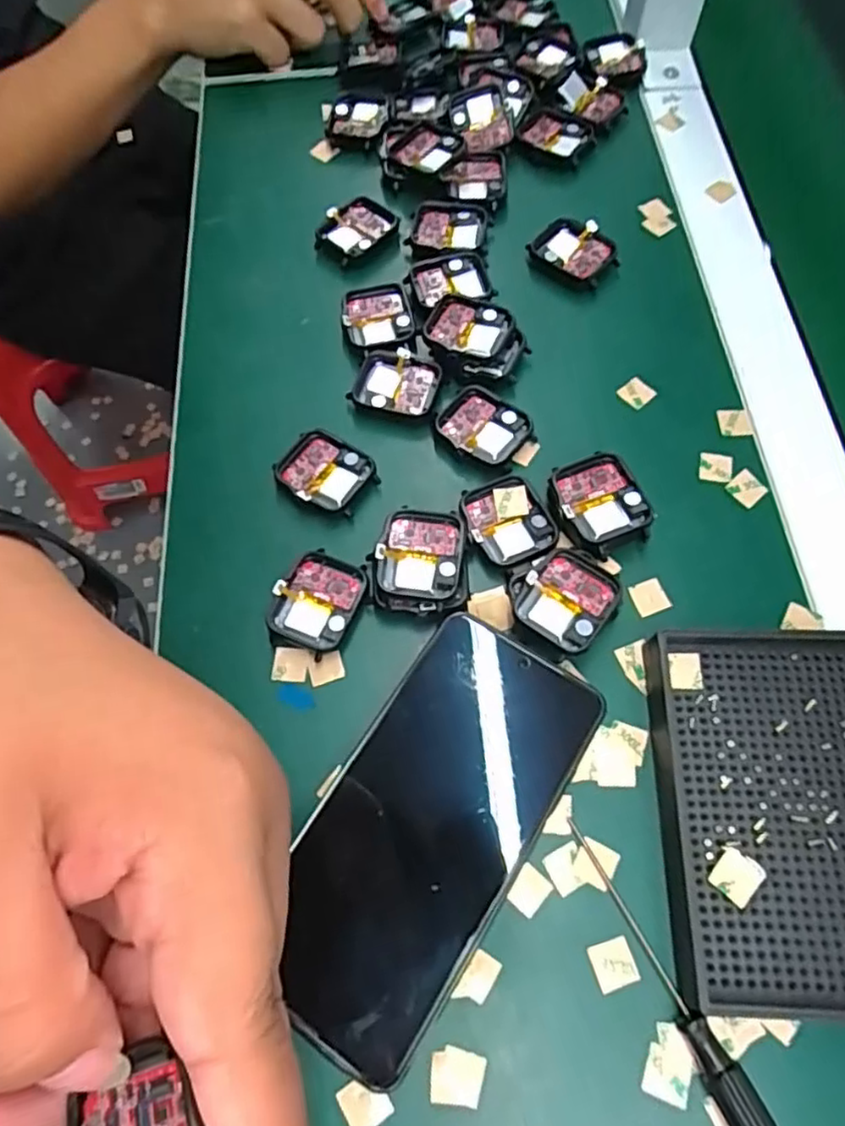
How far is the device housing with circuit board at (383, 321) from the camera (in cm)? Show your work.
Endpoints: (341, 325), (412, 311)
Real size ≈ 4.0 cm
Size in the image = sqrt((412 - 341)^2 + (325 - 311)^2) = 72 px
Focal length ≈ 680 px
Depth = focal length * real size / size in the image = 680 * 4.0 / 72 = 37.8 cm
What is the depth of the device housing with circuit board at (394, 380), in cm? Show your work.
Endpoints: (360, 371), (436, 399)
Real size ≈ 4.2 cm
Size in the image = sqrt((436 - 360)^2 + (399 - 371)^2) = 81 px
Depth = focal length * real size / size in the image = 680 * 4.2 / 81 = 35.3 cm
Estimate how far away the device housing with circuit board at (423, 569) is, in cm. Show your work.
Endpoints: (418, 511), (418, 616)
Real size ≈ 4.8 cm
Size in the image = 616 - 511 = 105 px
Depth = focal length * real size / size in the image = 680 * 4.8 / 105 = 31.1 cm
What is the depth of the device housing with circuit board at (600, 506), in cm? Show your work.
Endpoints: (566, 466), (606, 557)
Real size ≈ 4.7 cm
Size in the image = sqrt((606 - 566)^2 + (557 - 466)^2) = 99 px
Depth = focal length * real size / size in the image = 680 * 4.7 / 99 = 32.3 cm
